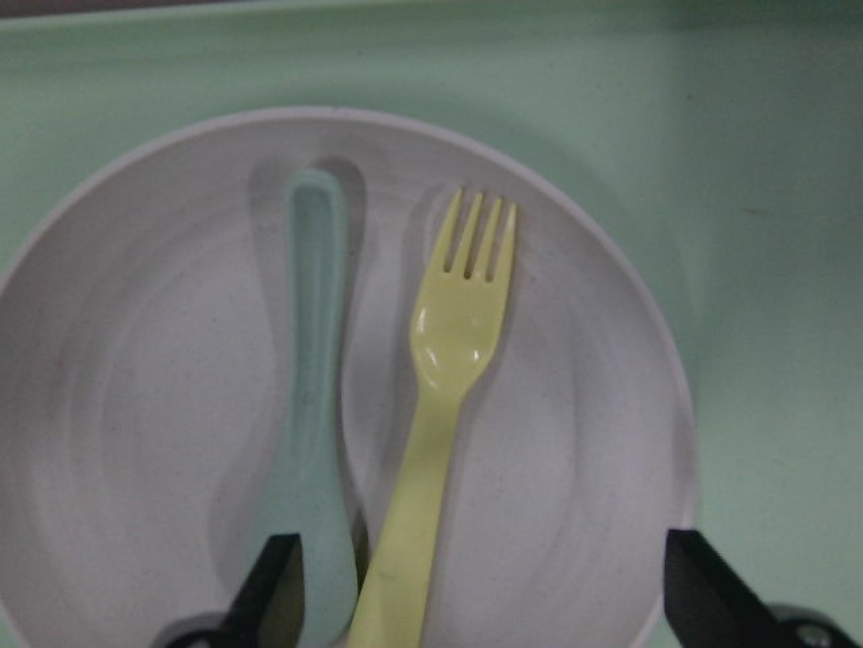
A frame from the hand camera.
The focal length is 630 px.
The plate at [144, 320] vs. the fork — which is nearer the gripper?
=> Considering the plate and the fork, the one nearest the gripper tips turns out to be the fork.
